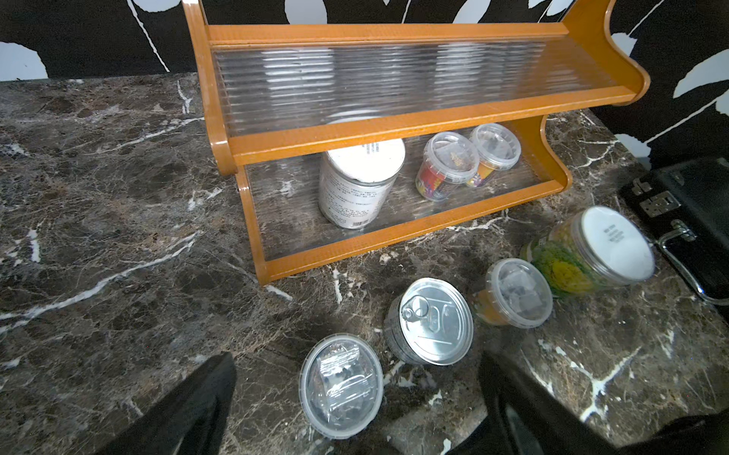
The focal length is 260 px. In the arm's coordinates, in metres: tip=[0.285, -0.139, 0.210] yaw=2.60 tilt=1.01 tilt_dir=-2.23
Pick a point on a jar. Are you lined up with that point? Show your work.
Jar: pixel (593, 253)
Spot straight below the gripper: (328, 374)
Gap right in the image ≈ 0.274 m
Gap up in the image ≈ 0.104 m
Image right, in the arm's axes = (cos(yaw), sin(yaw)) = (cos(2.60), sin(2.60)) = (-0.857, 0.516)
Image up, in the arm's axes = (-sin(yaw), cos(yaw)) = (-0.516, -0.857)
Move = gap right · image right + gap up · image up = 0.274 · (-0.857, 0.516) + 0.104 · (-0.516, -0.857) = (-0.288, 0.052) m
Goal = tip + move = (0.285, -0.139) + (-0.288, 0.052) = (-0.003, -0.087) m
Length of the move = √((-0.288)² + 0.052²) = 0.293 m
Lined up (within 0.02 m)? 0.293 ≥ 0.02, so no
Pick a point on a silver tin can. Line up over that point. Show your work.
Silver tin can: pixel (429, 321)
Spot straight below the gripper: (328, 374)
Gap right in the image ≈ 0.095 m
Gap up in the image ≈ 0.042 m
Image right, in the arm's axes = (cos(yaw), sin(yaw)) = (cos(2.60), sin(2.60)) = (-0.857, 0.516)
Image up, in the arm's axes = (-sin(yaw), cos(yaw)) = (-0.516, -0.857)
Move = gap right · image right + gap up · image up = 0.095 · (-0.857, 0.516) + 0.042 · (-0.516, -0.857) = (-0.103, 0.013) m
Goal = tip + move = (0.285, -0.139) + (-0.103, 0.013) = (0.182, -0.126) m
Length of the move = √((-0.103)² + 0.013²) = 0.104 m
Lined up before moving (within 0.02 m)? 0.104 ≥ 0.02, so no
